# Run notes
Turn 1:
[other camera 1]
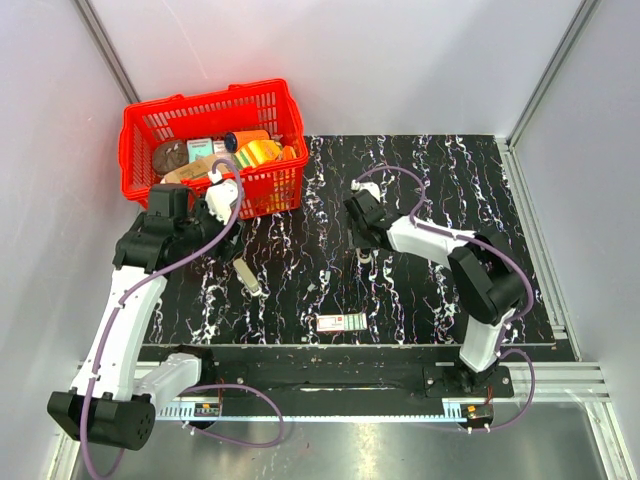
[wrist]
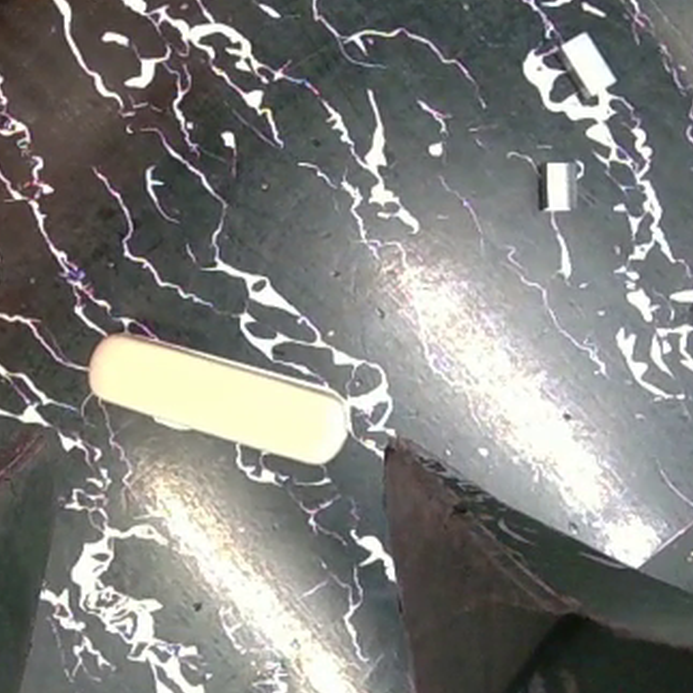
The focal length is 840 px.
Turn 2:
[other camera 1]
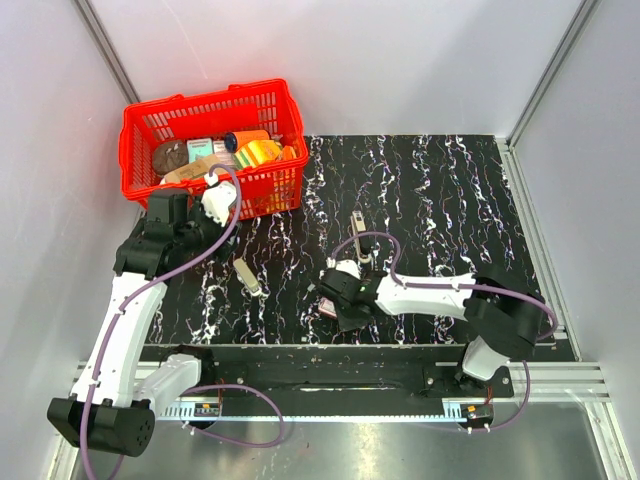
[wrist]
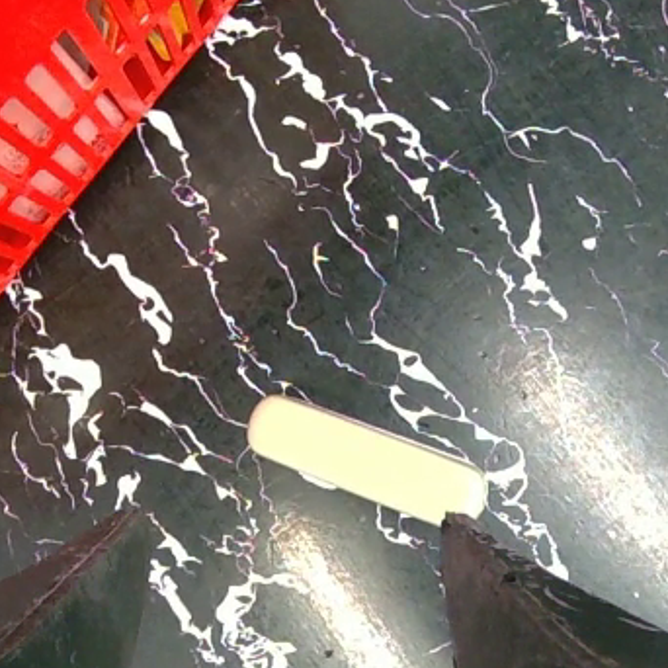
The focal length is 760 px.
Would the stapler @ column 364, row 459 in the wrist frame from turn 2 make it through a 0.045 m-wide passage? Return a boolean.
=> True
